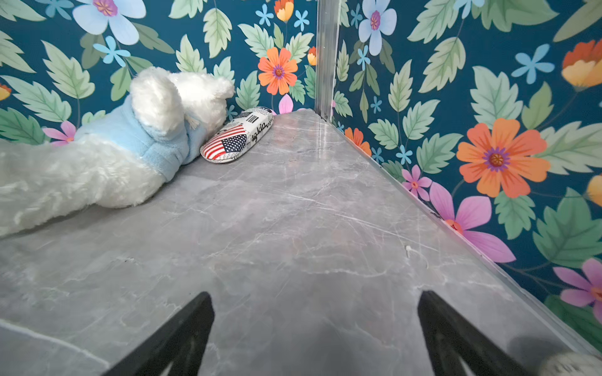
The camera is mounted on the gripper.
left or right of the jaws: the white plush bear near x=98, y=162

Left.

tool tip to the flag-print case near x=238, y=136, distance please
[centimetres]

29.5 centimetres.

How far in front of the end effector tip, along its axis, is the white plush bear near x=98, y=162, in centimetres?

13.3 centimetres.

